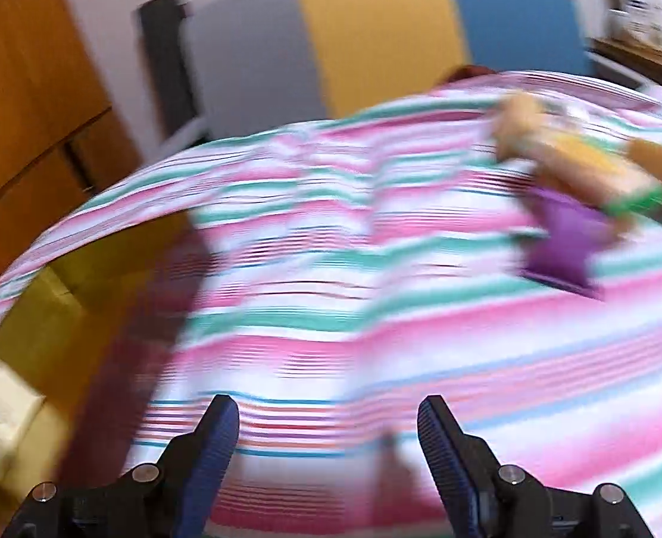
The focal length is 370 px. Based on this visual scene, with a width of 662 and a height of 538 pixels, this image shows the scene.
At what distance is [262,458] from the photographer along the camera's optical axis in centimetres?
15.9

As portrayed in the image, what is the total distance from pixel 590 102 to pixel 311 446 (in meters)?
0.595

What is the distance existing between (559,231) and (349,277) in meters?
0.137

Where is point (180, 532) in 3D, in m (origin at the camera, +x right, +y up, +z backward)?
(-0.031, -0.054, -0.056)

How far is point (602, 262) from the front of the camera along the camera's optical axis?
0.649ft

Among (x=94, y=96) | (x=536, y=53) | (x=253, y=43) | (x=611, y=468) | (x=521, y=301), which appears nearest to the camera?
(x=611, y=468)

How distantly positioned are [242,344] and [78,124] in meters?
1.311

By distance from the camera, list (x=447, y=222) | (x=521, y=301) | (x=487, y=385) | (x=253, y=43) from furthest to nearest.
(x=253, y=43)
(x=447, y=222)
(x=521, y=301)
(x=487, y=385)

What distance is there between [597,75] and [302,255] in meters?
1.025

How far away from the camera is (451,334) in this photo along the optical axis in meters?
0.188

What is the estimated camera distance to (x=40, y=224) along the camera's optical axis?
853 mm

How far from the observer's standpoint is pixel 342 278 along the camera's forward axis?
0.235m

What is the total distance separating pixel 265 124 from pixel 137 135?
737 mm

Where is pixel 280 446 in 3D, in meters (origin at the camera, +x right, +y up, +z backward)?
(-0.025, -0.087, -0.164)

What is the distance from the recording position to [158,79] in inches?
39.56

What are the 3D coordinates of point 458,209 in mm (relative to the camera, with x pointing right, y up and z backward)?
(95, 45, -258)

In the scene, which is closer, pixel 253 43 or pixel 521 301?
pixel 521 301

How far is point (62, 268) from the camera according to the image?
14.36 inches

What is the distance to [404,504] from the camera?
12.8 centimetres

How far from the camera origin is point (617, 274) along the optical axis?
18.6cm

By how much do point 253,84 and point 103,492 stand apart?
1039mm

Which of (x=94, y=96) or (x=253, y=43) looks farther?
(x=94, y=96)

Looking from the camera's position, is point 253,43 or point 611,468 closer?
point 611,468
